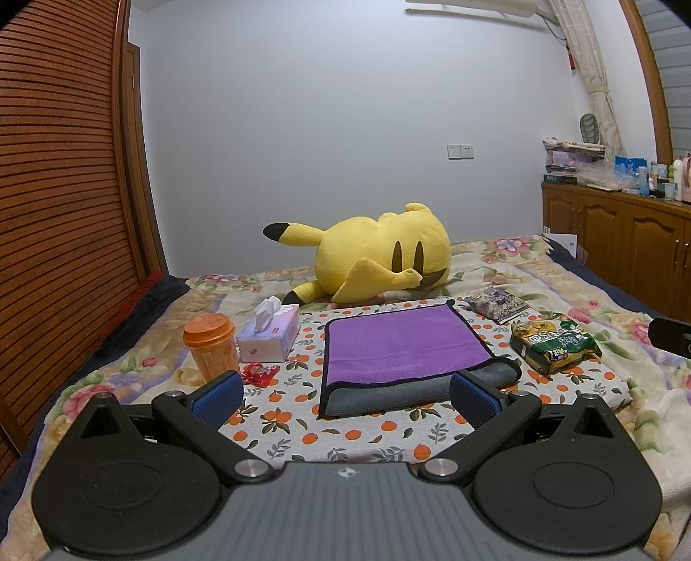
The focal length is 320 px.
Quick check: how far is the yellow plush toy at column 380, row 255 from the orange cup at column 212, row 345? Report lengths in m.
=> about 0.544 meters
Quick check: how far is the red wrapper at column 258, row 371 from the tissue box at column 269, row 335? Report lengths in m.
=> about 0.076 meters
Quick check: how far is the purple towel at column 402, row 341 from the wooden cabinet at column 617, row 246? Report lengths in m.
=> about 1.412 meters
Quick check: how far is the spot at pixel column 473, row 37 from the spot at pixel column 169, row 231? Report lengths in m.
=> about 2.437 meters
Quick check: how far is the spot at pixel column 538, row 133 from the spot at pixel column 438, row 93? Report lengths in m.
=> about 0.744 meters
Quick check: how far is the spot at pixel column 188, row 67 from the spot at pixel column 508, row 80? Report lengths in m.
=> about 2.115 meters
